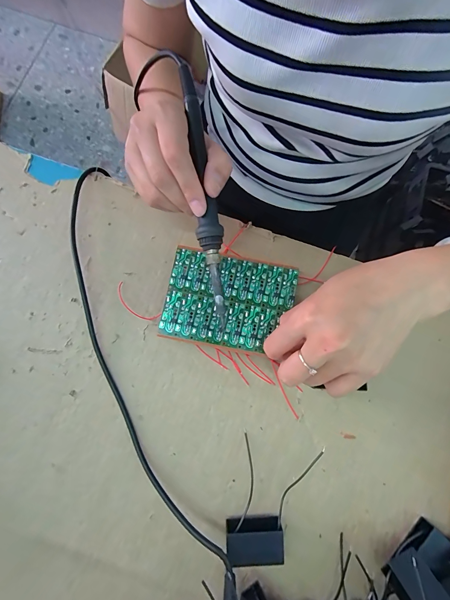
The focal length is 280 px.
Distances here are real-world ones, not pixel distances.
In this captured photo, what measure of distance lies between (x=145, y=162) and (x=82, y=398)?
0.729ft

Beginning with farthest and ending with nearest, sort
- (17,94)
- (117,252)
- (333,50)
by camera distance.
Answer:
(17,94), (117,252), (333,50)

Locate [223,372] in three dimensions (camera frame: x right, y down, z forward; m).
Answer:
(-0.002, 0.073, 0.282)

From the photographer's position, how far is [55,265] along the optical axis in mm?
296

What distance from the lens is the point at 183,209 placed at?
237mm

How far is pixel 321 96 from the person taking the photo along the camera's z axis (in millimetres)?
228

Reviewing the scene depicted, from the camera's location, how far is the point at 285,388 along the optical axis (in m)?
0.281

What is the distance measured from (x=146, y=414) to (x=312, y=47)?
0.328 m

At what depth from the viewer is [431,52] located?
0.605 feet

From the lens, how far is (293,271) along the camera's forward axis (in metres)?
0.288

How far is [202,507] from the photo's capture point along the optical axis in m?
0.258

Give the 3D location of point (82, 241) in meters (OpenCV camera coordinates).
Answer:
(-0.152, -0.062, 0.300)

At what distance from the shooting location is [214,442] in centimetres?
26.9

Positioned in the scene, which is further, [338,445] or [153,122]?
[338,445]

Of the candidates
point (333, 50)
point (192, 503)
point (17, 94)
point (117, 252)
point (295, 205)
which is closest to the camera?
point (333, 50)

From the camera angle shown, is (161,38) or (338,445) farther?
(161,38)

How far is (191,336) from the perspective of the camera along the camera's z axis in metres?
0.276

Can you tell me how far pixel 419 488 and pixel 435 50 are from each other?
35.2 cm

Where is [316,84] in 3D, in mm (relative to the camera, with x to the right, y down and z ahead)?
(72, -168, 221)

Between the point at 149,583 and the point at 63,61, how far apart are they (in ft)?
5.776

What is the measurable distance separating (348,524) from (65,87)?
5.576ft

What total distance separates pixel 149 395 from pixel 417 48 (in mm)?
337
